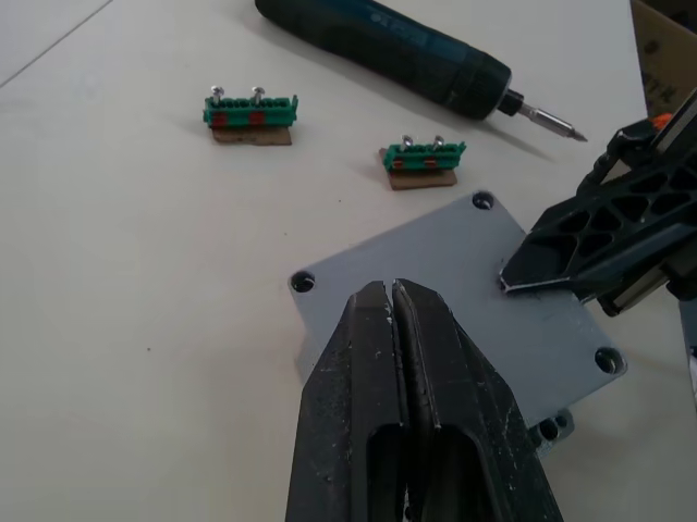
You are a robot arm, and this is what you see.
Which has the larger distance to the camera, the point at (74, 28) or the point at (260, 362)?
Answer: point at (74, 28)
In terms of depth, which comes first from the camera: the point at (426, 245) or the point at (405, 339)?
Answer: point at (405, 339)
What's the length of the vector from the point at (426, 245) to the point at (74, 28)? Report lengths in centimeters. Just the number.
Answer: 23.7
